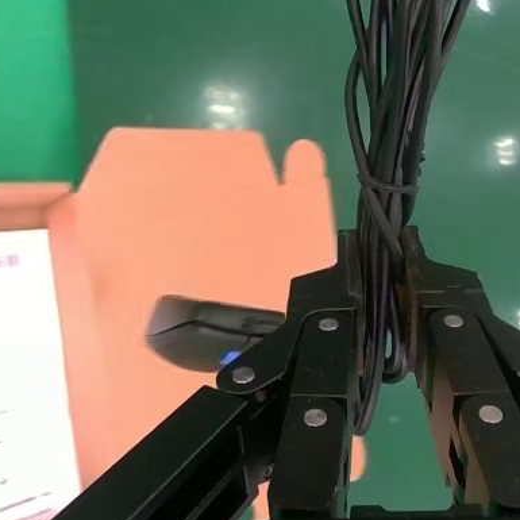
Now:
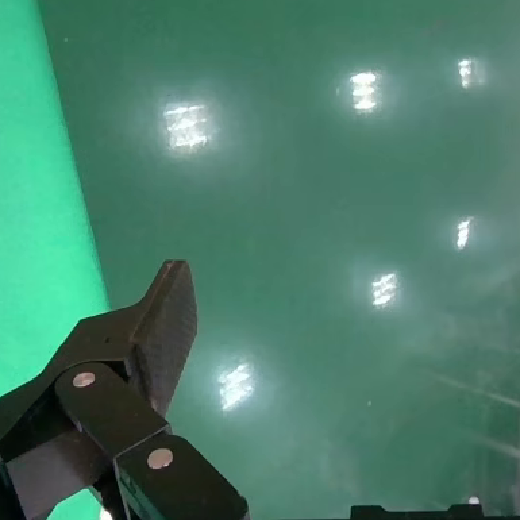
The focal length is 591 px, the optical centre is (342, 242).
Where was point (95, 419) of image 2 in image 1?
on the gripper
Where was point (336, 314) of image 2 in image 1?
out of view
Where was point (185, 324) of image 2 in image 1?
on the gripper
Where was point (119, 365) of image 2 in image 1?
on the gripper
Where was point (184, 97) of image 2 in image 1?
out of view
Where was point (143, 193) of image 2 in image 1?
out of view
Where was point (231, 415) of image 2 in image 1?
out of view
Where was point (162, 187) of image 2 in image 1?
out of view
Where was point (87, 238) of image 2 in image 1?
out of view
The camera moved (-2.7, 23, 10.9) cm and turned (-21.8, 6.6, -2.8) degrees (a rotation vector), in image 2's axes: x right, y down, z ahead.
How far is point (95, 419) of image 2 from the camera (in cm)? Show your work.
Same point in image 1: it moves with the camera, so can't triangulate
Depth by eye ≈ 9.1 cm
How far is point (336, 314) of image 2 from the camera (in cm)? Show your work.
Same point in image 1: out of view, so can't triangulate
Depth by eye ≈ 70.8 cm
